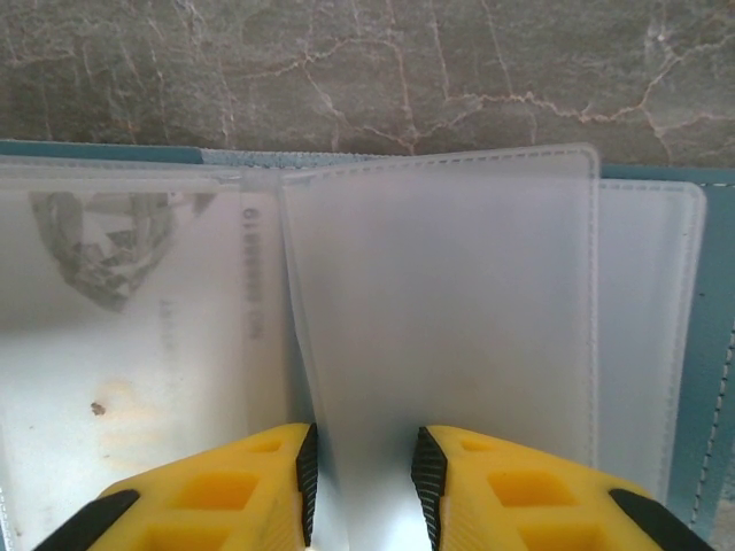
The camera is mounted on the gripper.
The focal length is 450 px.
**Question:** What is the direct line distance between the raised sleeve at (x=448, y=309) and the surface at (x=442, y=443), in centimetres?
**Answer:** 2.3 centimetres

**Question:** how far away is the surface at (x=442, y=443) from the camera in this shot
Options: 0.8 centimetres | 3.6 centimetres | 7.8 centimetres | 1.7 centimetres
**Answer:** 7.8 centimetres

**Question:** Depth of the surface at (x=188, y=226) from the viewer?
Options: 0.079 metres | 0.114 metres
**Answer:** 0.079 metres

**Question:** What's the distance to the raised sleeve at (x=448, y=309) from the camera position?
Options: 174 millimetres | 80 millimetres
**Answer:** 80 millimetres

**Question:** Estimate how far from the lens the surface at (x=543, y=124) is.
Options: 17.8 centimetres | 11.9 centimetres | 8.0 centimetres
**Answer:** 8.0 centimetres

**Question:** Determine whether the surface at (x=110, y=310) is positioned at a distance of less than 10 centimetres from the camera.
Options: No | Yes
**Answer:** Yes

